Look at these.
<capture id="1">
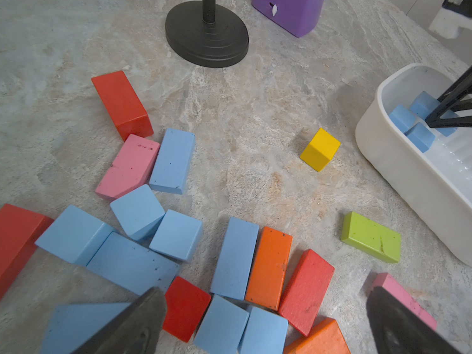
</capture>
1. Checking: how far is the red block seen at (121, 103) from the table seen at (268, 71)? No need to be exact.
18 cm
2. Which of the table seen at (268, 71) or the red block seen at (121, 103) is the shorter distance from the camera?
the red block
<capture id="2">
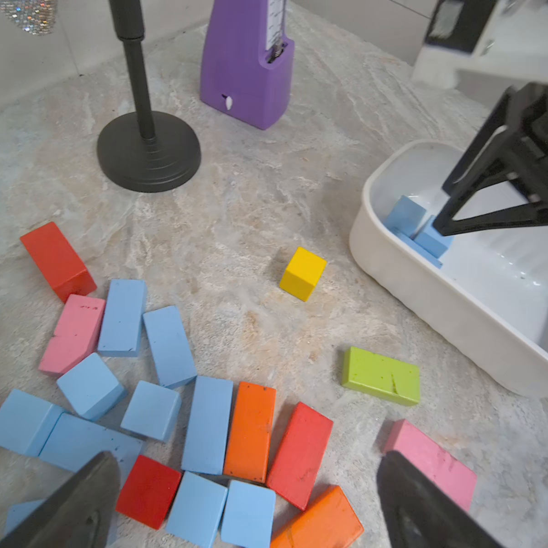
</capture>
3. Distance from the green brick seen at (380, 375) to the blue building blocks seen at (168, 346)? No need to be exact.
17 cm
